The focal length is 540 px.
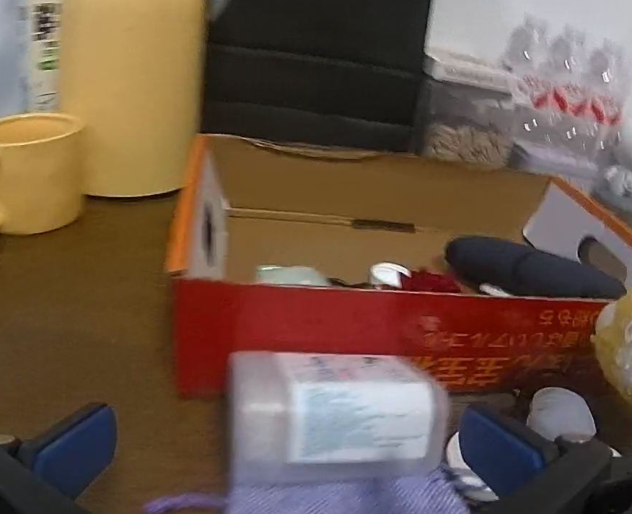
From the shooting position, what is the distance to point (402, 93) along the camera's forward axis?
56.5cm

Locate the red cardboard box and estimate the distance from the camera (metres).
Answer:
(365, 326), 0.243 metres

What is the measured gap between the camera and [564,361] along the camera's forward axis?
0.276 m

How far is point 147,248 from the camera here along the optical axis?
0.385m

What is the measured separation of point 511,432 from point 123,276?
11.60 inches

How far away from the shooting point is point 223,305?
229 millimetres

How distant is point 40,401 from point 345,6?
0.477 meters

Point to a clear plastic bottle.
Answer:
(336, 416)

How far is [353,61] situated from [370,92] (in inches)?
1.53

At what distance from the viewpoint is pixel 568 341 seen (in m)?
0.269

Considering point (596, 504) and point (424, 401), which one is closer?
point (596, 504)

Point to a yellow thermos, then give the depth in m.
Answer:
(134,37), 0.398 m

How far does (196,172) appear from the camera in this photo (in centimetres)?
33.4

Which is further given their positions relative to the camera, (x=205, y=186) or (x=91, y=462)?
(x=205, y=186)

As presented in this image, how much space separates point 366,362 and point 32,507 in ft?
0.583

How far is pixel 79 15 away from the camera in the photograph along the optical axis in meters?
0.384

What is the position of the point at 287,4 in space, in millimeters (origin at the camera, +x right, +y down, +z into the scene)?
(-28, -269, 530)

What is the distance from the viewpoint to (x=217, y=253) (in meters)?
0.348

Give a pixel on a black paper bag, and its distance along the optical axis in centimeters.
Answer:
(329, 23), 53.7 centimeters

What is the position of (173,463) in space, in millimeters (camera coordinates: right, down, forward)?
(-62, 91, 220)

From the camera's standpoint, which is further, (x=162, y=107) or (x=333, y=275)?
(x=162, y=107)
